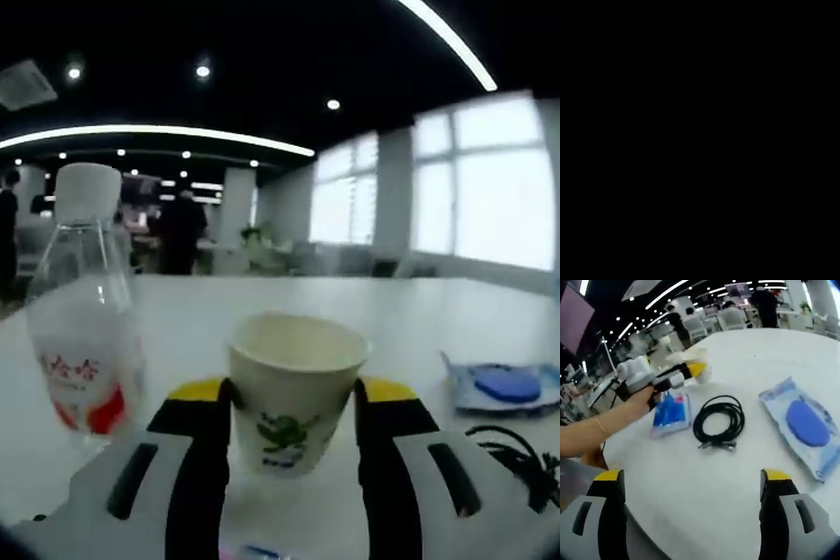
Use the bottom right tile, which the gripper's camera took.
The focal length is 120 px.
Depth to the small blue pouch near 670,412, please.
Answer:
29.2 centimetres or so.
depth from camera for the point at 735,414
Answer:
Somewhere near 23.6 centimetres.
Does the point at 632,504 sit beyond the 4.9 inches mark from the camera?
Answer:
Yes.
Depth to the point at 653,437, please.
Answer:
The depth is 29.2 centimetres.
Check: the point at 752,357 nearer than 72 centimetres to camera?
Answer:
Yes.
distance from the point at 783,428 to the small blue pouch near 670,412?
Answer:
24.5 centimetres
